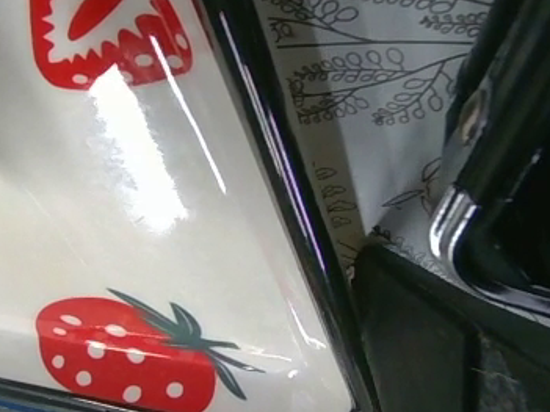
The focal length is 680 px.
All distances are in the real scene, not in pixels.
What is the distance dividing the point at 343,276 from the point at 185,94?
5.7 cm

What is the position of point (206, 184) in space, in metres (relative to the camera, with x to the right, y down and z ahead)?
(-0.015, -0.005, 0.142)

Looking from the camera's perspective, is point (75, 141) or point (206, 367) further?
point (206, 367)

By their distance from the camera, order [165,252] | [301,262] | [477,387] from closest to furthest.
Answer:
[477,387] → [301,262] → [165,252]

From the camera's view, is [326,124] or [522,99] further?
[326,124]

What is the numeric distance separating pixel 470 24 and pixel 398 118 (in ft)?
0.073

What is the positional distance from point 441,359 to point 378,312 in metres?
0.030

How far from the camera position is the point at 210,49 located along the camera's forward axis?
0.360 ft

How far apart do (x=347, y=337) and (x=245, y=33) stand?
8.5cm

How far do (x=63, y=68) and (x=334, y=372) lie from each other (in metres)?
0.114

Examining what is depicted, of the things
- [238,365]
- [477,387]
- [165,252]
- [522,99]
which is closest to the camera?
[522,99]

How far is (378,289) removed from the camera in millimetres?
139

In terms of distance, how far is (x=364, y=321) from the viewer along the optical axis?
15.0cm

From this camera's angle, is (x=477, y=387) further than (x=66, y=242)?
No

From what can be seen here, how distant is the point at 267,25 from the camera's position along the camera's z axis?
10.9 centimetres

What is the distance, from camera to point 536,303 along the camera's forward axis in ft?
0.277

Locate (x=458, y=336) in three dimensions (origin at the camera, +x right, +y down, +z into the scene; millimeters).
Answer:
(25, 18, 103)

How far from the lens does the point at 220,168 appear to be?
0.446ft

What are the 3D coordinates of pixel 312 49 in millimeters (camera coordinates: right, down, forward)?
(6, -25, 111)

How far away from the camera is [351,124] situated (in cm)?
12.3

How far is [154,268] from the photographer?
0.178m

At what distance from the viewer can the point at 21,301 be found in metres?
0.218

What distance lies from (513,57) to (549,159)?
1.2 cm
